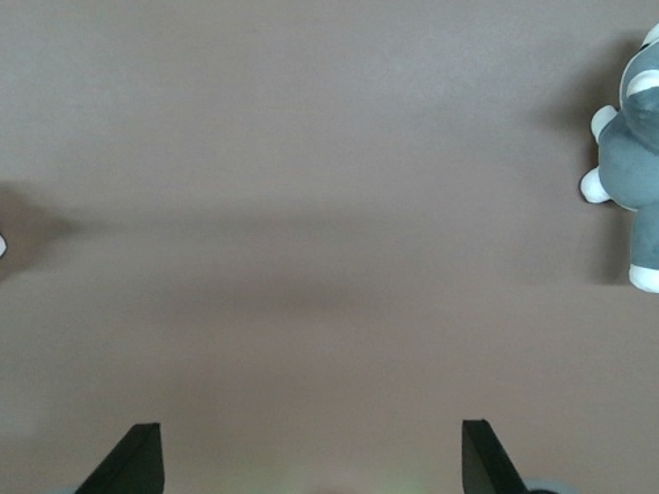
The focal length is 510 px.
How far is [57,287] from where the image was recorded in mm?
699

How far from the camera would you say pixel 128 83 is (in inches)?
24.69

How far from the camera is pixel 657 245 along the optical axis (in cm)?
51.4

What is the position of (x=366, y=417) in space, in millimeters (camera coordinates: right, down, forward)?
(51, 232, 694)

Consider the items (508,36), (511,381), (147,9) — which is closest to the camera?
(508,36)

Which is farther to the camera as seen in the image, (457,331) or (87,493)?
(457,331)

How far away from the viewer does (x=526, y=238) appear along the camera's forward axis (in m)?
0.617

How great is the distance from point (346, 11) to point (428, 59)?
4.30 inches

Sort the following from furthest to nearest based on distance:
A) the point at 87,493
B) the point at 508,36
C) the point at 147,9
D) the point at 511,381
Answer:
the point at 511,381 > the point at 147,9 > the point at 508,36 > the point at 87,493

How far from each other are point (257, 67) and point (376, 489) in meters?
0.589

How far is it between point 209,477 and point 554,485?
485 millimetres

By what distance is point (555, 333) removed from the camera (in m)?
0.640

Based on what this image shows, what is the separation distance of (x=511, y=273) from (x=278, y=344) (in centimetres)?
31.6

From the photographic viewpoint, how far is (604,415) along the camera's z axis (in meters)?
0.657

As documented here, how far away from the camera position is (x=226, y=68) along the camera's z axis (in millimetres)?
611

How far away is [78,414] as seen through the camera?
741 millimetres

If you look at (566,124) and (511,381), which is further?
(511,381)

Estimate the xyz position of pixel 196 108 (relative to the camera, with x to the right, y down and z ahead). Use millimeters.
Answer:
(-162, -170, 625)

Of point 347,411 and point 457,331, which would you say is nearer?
point 457,331

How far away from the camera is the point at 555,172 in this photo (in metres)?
0.596

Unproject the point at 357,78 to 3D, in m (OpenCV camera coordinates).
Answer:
(0.033, -0.199, 0.597)

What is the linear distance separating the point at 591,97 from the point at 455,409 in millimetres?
425

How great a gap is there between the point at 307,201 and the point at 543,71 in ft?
1.039
